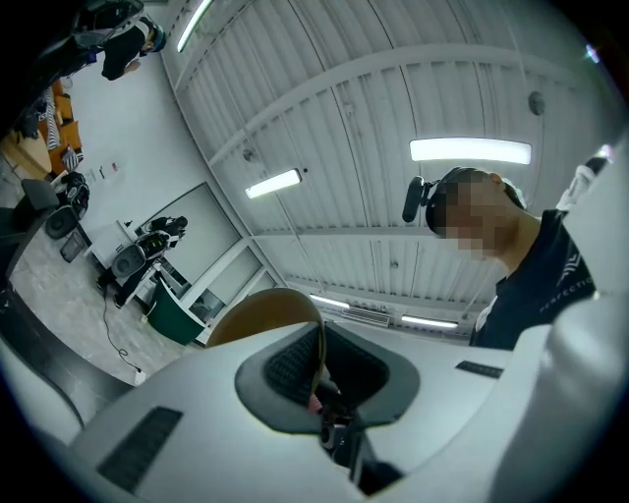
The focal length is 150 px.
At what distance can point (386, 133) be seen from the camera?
1241 millimetres

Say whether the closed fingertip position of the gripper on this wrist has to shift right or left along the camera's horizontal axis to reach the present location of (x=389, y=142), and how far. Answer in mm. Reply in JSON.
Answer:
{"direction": "right", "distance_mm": 778}

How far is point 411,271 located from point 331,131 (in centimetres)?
247.7

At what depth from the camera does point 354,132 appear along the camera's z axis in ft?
4.51

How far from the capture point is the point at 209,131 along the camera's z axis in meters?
2.06

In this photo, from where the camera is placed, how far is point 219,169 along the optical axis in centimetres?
263.0

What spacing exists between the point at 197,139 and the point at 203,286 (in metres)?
3.09

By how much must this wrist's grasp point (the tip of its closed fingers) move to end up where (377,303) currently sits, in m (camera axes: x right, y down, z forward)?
(1.374, 1.135, 3.007)

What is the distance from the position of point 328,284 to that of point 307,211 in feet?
6.98

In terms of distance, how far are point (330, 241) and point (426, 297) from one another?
228.1 cm

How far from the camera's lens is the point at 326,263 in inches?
129.42

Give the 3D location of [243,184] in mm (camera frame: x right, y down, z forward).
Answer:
(-1501, -1363, 2721)

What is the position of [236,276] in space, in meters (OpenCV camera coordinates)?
(-2.065, 0.671, 3.535)

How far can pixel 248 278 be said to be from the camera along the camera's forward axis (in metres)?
3.84

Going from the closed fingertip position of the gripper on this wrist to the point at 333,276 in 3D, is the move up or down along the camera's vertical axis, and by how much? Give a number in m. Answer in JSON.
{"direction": "down", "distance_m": 0.570}

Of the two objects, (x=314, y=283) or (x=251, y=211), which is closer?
(x=251, y=211)

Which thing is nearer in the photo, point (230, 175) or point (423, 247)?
point (423, 247)

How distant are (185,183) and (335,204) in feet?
9.96

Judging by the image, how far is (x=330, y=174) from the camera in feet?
6.13

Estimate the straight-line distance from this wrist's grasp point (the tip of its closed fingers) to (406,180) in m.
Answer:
1.93

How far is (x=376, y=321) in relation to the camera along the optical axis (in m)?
3.56

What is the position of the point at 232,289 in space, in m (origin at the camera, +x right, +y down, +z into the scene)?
(-2.152, 0.995, 3.451)

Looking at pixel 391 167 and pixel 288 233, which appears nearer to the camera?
pixel 391 167

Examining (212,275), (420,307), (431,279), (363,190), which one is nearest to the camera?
(363,190)

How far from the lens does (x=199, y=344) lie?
248.4 cm

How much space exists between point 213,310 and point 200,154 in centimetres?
361.4

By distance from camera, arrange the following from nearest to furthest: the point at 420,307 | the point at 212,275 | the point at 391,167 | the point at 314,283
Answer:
the point at 391,167, the point at 420,307, the point at 212,275, the point at 314,283
